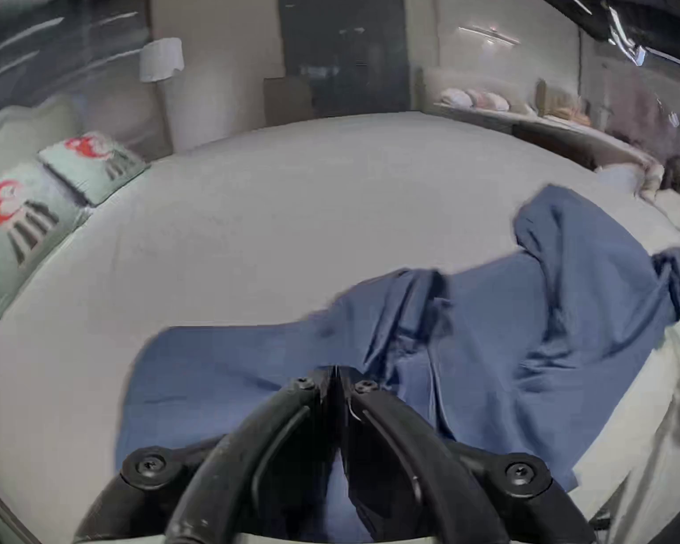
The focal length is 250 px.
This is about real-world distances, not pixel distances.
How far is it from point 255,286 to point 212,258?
0.245 feet

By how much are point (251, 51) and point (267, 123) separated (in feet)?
3.959

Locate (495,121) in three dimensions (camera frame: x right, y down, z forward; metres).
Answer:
(1.279, -1.229, 1.558)

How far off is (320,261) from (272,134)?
882mm

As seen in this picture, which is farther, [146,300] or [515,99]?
[515,99]

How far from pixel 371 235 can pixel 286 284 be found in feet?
0.303

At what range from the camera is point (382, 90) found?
7.917ft

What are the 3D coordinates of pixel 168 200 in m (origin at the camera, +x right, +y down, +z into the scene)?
(-0.334, -0.135, 0.402)

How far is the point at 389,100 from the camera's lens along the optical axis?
98.37 inches

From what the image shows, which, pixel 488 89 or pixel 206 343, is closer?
pixel 206 343

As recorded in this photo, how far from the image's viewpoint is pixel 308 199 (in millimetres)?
311

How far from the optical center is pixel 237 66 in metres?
1.867

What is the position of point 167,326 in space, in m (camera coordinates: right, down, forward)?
(-0.139, 0.045, 0.169)

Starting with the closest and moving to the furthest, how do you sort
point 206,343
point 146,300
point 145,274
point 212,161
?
point 206,343 < point 146,300 < point 145,274 < point 212,161

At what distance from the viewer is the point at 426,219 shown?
246mm

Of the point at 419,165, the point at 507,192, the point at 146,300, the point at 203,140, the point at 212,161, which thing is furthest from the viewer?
the point at 203,140

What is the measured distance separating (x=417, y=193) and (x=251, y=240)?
0.208 meters

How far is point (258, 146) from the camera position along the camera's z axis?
27.02 inches

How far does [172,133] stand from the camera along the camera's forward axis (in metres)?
2.032

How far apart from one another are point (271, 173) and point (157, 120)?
2.531m

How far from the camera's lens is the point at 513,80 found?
2.379 metres

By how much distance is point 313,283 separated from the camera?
7.50 inches

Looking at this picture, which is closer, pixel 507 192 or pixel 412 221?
pixel 412 221
